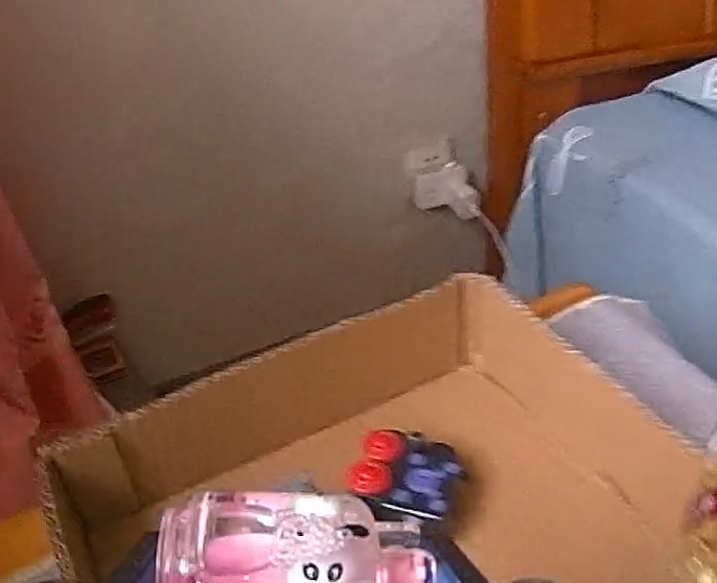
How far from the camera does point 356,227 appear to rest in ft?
3.983

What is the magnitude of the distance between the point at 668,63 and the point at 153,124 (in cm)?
74.2

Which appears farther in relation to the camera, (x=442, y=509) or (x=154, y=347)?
(x=154, y=347)

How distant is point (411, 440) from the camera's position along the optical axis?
14.53 inches

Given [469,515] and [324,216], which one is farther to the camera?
[324,216]

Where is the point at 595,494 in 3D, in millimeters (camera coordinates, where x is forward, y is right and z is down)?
(363, 118, 98)

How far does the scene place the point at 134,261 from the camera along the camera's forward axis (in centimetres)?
105.9

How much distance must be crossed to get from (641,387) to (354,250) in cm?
81.4

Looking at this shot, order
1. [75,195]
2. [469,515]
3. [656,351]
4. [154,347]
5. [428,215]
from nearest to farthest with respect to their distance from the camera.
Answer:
1. [469,515]
2. [656,351]
3. [75,195]
4. [154,347]
5. [428,215]

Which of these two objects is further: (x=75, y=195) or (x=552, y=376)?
(x=75, y=195)

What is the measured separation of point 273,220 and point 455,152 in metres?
0.319

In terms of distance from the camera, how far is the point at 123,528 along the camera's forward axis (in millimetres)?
367

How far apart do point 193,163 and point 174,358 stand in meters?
0.310

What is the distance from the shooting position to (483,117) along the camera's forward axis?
3.987 feet

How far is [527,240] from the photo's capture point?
3.534 feet

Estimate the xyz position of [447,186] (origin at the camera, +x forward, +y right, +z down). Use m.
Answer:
(1.207, 0.140, -0.164)

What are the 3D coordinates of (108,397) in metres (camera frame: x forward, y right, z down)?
(0.967, -0.323, 0.135)

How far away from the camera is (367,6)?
1.036 meters

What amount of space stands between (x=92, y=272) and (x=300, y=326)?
1.187 feet

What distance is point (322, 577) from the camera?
0.125m

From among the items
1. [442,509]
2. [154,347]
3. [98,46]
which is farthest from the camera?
[154,347]

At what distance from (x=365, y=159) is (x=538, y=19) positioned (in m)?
0.350

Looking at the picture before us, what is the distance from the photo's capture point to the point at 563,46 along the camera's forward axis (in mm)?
974
